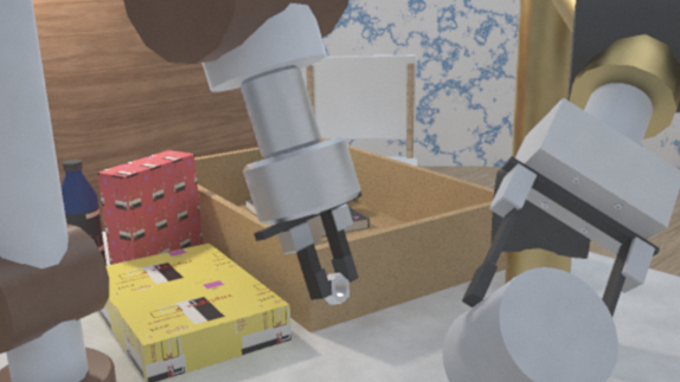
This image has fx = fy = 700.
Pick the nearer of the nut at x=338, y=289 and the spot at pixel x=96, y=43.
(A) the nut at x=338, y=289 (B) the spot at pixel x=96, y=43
A

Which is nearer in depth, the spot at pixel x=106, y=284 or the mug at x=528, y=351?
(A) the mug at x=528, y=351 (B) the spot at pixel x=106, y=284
A

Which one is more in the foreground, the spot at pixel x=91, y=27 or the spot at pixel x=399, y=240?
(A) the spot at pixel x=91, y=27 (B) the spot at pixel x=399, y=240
B

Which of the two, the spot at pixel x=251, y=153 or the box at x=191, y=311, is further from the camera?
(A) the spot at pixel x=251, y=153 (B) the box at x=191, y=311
A

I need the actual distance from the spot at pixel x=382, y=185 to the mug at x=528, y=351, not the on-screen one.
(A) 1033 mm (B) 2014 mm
A

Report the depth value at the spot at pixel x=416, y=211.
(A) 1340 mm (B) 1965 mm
A

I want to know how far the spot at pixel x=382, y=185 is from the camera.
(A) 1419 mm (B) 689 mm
A

